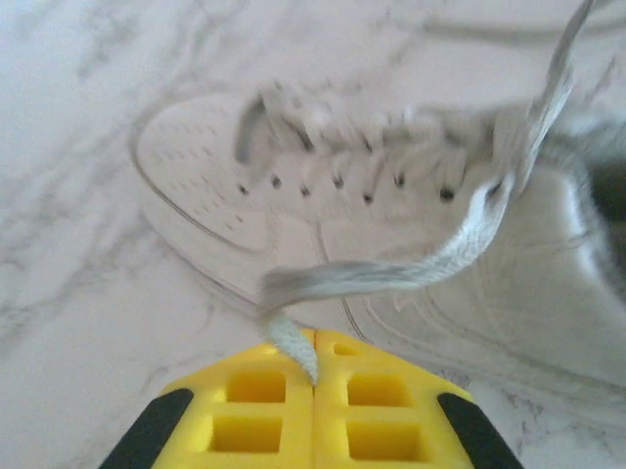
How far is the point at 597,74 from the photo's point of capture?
19.8 cm

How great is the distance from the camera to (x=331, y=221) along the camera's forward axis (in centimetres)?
12.4

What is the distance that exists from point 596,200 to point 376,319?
0.069 m

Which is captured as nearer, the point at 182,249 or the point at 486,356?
the point at 486,356

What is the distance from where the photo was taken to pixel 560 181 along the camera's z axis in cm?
7.8

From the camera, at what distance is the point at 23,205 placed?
24.9 cm

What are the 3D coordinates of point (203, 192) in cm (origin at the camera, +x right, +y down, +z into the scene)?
(-4.4, -1.6, 15.6)

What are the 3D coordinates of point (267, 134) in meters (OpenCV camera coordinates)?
(-0.016, -0.036, 0.142)

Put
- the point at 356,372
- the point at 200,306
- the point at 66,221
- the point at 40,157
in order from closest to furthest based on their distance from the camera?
1. the point at 356,372
2. the point at 200,306
3. the point at 66,221
4. the point at 40,157

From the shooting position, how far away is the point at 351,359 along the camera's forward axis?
7.6 centimetres

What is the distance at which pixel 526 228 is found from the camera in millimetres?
81

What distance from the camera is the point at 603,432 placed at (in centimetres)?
14.4

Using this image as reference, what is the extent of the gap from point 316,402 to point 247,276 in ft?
0.322

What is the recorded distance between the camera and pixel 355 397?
72 mm

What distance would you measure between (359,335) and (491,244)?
0.206ft

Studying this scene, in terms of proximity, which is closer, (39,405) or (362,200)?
(362,200)

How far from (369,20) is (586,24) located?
122 millimetres
